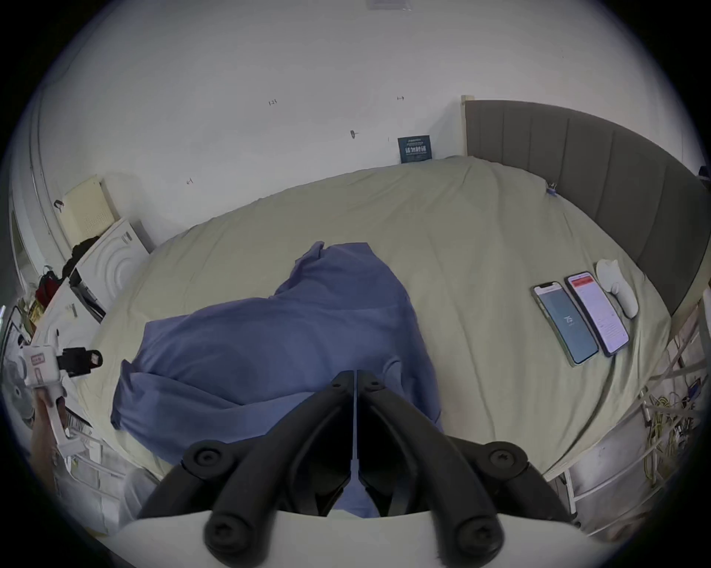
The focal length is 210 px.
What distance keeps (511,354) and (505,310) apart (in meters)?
0.069

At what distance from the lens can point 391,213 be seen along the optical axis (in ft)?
1.595

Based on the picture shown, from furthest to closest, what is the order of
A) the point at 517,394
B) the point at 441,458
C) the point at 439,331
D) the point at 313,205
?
1. the point at 313,205
2. the point at 439,331
3. the point at 517,394
4. the point at 441,458

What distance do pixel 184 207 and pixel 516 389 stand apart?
1.614 metres

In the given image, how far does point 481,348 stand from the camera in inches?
8.64

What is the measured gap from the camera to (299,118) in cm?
78.7

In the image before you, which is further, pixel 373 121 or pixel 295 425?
pixel 373 121

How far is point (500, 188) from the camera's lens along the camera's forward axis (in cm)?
46.8

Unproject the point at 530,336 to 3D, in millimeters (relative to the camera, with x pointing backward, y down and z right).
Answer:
(-208, 68, 228)

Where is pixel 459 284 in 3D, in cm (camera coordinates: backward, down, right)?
(-29.5, 0.0, 15.8)

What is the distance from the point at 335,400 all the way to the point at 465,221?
444 millimetres

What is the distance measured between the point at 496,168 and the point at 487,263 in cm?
54.2

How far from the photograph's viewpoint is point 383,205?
0.526m

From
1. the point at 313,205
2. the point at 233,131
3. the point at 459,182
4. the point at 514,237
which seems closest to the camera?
the point at 514,237

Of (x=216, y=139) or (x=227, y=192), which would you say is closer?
(x=216, y=139)

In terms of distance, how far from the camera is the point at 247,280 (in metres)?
0.414

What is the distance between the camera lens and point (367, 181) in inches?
28.37

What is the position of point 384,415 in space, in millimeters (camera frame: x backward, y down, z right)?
(-69, 50, 11)

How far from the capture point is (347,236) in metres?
0.448

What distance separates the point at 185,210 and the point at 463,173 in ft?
4.967

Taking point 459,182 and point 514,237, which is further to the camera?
point 459,182

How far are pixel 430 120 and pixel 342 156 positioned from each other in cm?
50.6

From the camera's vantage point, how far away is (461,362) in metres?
0.214
